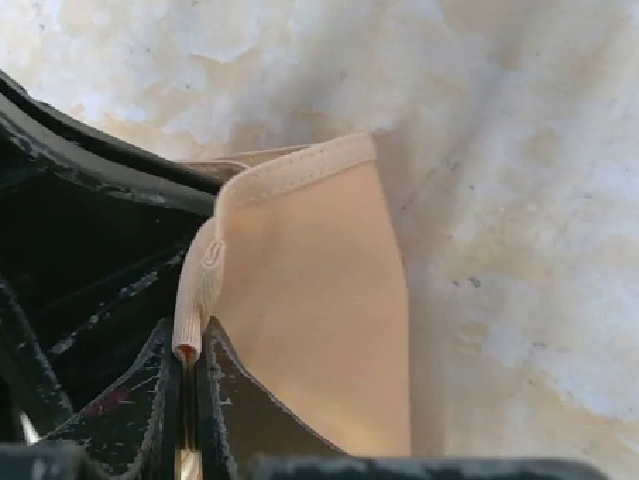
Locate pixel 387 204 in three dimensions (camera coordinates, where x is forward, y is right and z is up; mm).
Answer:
(183, 19, 10)

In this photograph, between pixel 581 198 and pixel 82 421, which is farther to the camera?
pixel 581 198

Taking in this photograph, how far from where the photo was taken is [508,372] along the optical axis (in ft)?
0.56

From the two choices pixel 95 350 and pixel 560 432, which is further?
pixel 560 432

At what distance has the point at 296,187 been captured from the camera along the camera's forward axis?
159mm

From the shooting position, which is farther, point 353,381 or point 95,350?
point 353,381

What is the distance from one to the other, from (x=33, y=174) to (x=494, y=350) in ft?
0.41

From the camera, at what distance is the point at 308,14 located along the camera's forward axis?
7.50 inches

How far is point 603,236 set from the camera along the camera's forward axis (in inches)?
6.38

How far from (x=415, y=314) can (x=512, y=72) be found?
0.227 ft

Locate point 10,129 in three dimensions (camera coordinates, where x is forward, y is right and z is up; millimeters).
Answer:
(103, -56, 20)

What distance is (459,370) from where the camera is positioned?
17.7 centimetres

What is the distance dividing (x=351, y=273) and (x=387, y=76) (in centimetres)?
5.8

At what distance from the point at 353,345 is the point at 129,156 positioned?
79 mm

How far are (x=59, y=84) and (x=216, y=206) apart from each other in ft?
0.45

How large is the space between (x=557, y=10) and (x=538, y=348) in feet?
0.28

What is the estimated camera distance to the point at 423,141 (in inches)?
7.01

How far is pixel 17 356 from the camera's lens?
0.12 meters

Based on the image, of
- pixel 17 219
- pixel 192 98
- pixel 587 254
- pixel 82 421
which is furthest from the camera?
pixel 192 98

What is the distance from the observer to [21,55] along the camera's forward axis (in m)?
0.24

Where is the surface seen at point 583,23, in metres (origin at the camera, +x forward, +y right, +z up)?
(0.162, 0.063, 0.053)

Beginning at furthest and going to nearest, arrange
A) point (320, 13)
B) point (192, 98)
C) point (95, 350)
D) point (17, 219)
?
point (192, 98)
point (320, 13)
point (95, 350)
point (17, 219)

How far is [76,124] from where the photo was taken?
0.15 metres
